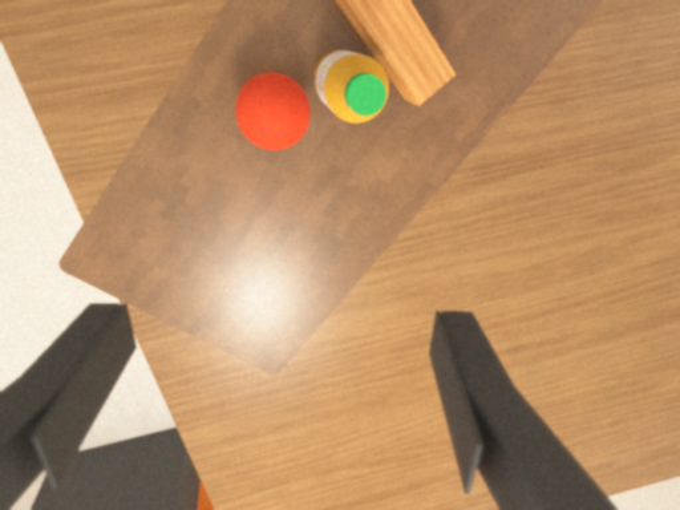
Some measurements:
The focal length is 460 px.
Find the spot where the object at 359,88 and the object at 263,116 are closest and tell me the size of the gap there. 0.5 inches
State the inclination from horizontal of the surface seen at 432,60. 0 deg
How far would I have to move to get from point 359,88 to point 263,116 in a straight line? 3.5 inches
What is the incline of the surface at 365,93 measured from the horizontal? 0 deg
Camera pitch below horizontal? 62 deg
